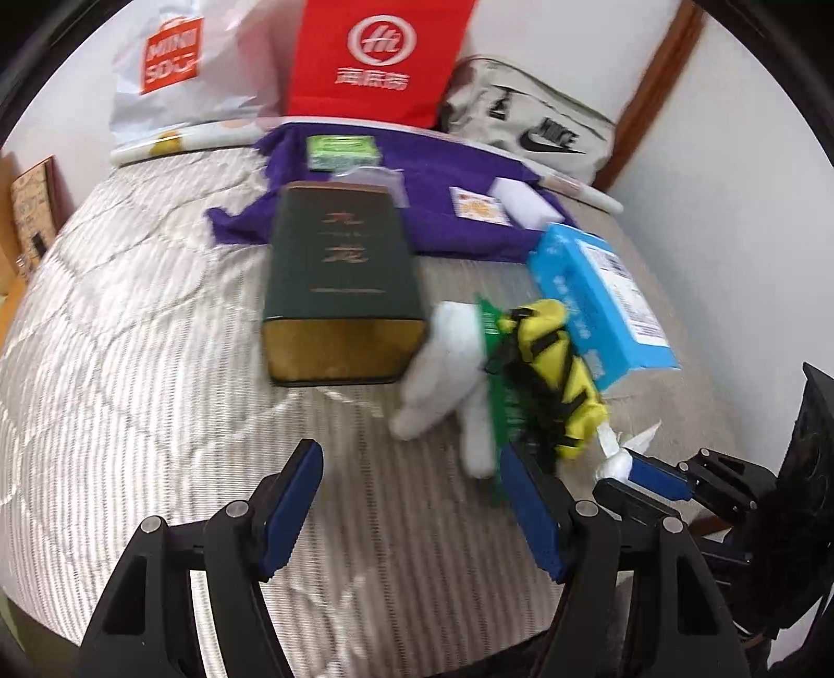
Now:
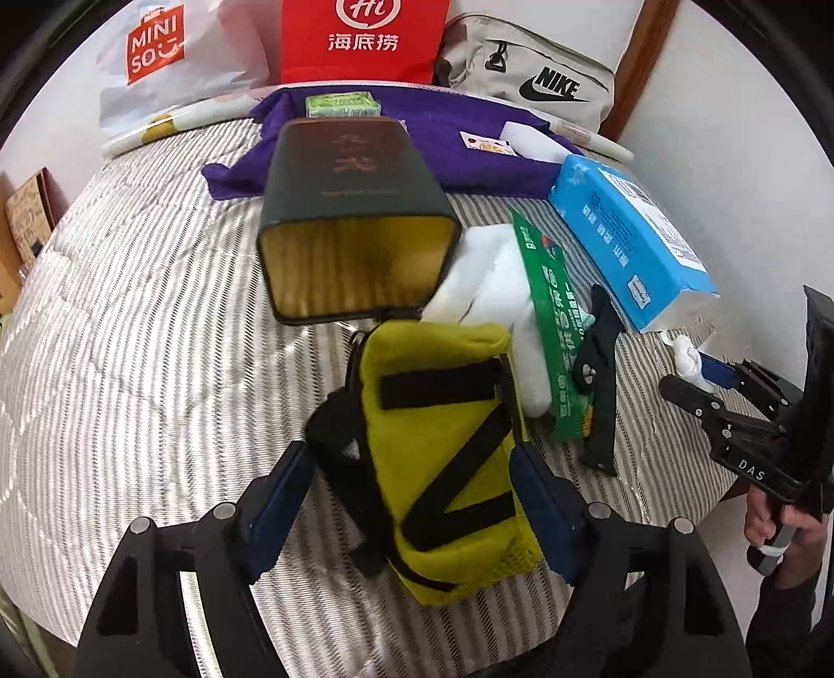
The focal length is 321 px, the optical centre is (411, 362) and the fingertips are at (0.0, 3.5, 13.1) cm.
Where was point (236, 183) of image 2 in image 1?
[239, 232]
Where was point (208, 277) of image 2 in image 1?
[209, 328]
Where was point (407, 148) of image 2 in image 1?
[394, 233]
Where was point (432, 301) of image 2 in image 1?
[402, 378]
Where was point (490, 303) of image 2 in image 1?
[450, 386]
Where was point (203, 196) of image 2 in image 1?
[206, 236]
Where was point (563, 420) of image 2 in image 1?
[503, 485]
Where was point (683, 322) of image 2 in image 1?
[637, 388]
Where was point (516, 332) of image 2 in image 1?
[471, 410]
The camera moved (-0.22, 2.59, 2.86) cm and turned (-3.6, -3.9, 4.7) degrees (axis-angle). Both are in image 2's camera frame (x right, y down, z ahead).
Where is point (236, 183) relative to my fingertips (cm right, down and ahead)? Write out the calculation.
In image 1: (239, 232)
Lens distortion: too large to triangulate
Depth by eye ≈ 17.8 cm
Right of the camera ≈ -12.5 cm
Down from the camera ≈ -12.7 cm
Offset = (right, down, depth) - fingertips = (-12.5, -12.7, 17.8) - (0.0, 3.5, 13.1) = (-12.5, -16.2, 4.7) cm
Would the fingertips close on that exact spot? no
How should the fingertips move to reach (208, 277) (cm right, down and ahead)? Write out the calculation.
In image 1: (209, 328)
Lens distortion: too large to triangulate
Depth by eye ≈ 15.5 cm
Right of the camera ≈ -11.8 cm
Down from the camera ≈ -4.9 cm
Offset = (right, down, depth) - fingertips = (-11.8, -4.9, 15.5) - (0.0, 3.5, 13.1) = (-11.8, -8.4, 2.4) cm
Would the fingertips close on that exact spot? no
